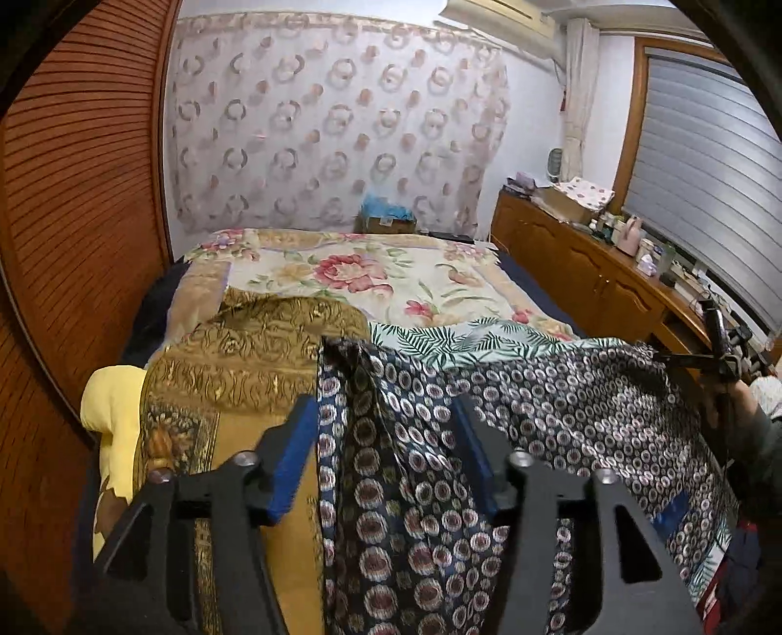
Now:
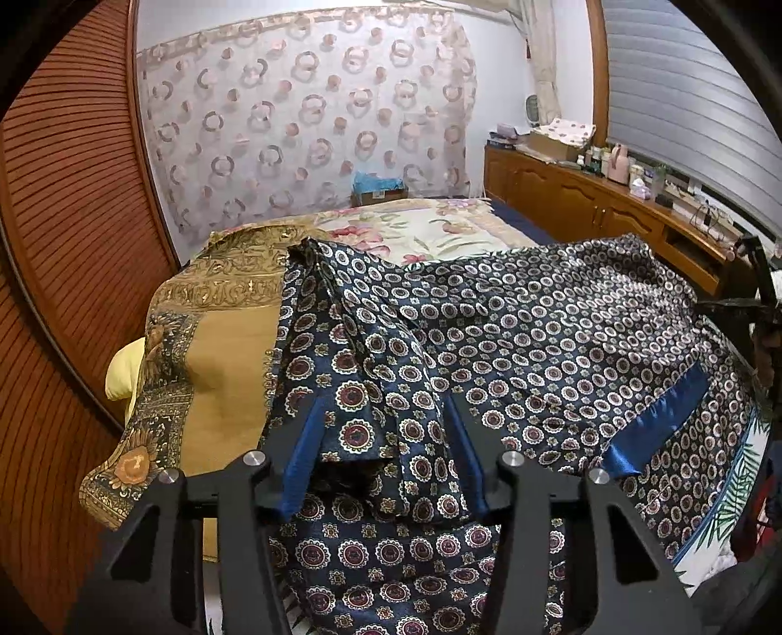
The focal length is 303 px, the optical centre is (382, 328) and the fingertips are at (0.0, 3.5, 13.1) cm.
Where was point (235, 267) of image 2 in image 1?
[256, 351]
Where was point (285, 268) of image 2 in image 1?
[317, 366]
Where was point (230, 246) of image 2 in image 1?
[250, 315]
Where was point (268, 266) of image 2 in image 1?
[296, 358]
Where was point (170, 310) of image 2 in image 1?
[174, 406]
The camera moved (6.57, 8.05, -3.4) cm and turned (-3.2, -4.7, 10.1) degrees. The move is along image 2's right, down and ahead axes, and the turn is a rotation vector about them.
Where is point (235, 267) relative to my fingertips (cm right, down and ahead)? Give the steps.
Same point in image 1: (256, 351)
Lens distortion: too large to triangulate
Depth by eye ≈ 26.5 cm
Right of the camera ≈ -14.3 cm
Down from the camera ≈ -6.0 cm
Offset = (right, down, depth) - fingertips = (-14.3, -6.0, 26.5) - (0.0, 3.5, 13.1) = (-14.3, -9.5, 13.4) cm
Between the fingers? no
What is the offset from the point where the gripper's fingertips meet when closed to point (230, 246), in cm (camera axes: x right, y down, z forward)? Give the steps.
Same point in image 1: (250, 315)
Lens distortion: too large to triangulate
Depth by eye ≈ 28.3 cm
Right of the camera ≈ -16.1 cm
Down from the camera ≈ -8.7 cm
Offset = (right, down, depth) - fingertips = (-16.1, -8.7, 28.3) - (0.0, 3.5, 13.1) = (-16.1, -12.2, 15.2) cm
Between the fingers? no
